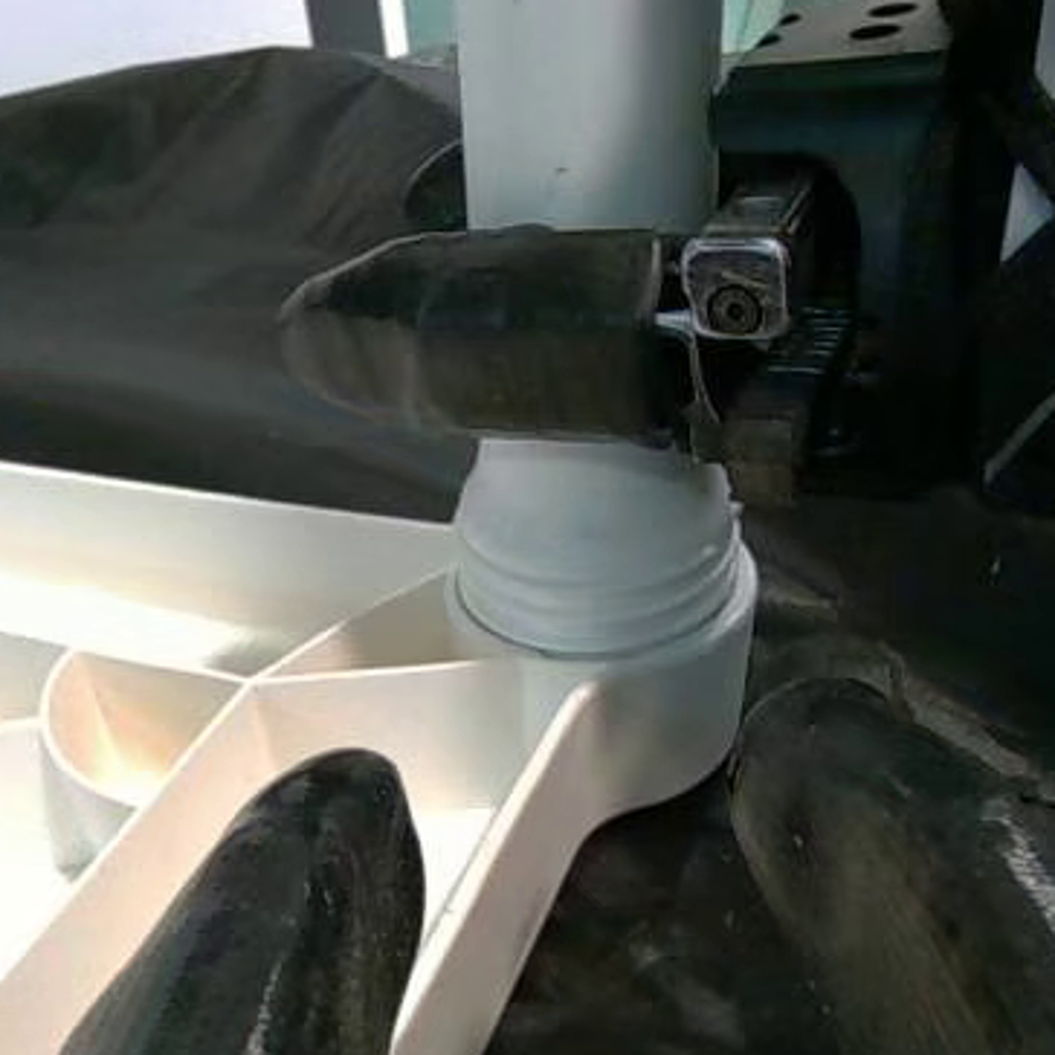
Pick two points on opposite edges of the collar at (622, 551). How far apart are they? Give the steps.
Real size: about 4.8 cm
Opposite edges: (458, 547), (742, 554)
Size in the image = sqrt((742 - 458)^2 + (554 - 547)^2) = 284 px
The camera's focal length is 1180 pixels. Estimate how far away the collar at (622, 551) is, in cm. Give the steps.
Depth = focal length * real size / size in the image = 1180 * 4.8 / 284 = 19.9 cm
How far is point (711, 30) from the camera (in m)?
0.153
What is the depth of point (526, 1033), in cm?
17.8
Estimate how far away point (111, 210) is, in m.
0.463
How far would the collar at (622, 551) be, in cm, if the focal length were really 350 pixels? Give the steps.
Depth = focal length * real size / size in the image = 350 * 4.8 / 284 = 5.9 cm
